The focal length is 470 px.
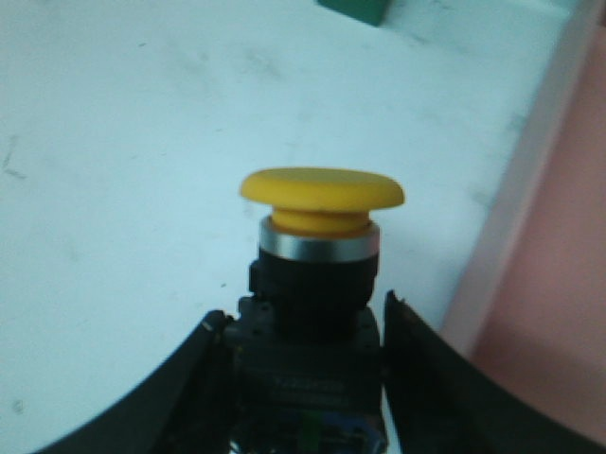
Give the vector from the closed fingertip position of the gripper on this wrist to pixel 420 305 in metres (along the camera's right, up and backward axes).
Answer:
(0.076, -0.027, -0.188)

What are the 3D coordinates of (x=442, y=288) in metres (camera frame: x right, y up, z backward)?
(0.092, -0.047, -0.303)

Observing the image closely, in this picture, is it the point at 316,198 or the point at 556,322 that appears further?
the point at 556,322

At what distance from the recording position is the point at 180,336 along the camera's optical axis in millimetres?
324

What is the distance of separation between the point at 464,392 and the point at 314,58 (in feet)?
0.945

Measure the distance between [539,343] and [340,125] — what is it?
0.189m

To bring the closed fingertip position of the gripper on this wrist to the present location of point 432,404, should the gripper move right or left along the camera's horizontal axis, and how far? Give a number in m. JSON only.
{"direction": "right", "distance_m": 0.018}

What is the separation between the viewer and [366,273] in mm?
102

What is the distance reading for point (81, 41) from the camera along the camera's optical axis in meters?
0.350

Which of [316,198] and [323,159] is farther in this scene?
[323,159]

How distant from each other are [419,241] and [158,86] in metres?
0.215

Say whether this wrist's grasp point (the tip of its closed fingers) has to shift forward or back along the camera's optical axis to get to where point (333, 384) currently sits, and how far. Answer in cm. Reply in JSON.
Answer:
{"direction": "back", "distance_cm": 2.0}

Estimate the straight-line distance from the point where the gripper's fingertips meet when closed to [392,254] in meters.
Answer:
0.201

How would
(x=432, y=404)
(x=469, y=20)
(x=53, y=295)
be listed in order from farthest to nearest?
(x=53, y=295)
(x=469, y=20)
(x=432, y=404)

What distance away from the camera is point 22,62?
0.354 meters

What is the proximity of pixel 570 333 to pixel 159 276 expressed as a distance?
0.270 meters

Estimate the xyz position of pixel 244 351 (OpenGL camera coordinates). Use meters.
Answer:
(-0.011, -0.027, -0.093)

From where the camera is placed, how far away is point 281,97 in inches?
12.91

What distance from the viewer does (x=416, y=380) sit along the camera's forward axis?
0.080m

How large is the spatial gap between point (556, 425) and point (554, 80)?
28.5 cm

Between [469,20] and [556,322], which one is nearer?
[556,322]

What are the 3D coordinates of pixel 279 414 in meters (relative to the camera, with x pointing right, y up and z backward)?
(-0.004, -0.041, -0.098)

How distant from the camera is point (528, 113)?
30.5cm

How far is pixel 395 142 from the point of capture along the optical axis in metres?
0.315

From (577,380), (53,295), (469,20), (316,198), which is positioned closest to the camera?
(316,198)

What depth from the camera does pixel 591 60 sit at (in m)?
0.301

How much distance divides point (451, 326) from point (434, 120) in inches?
5.33
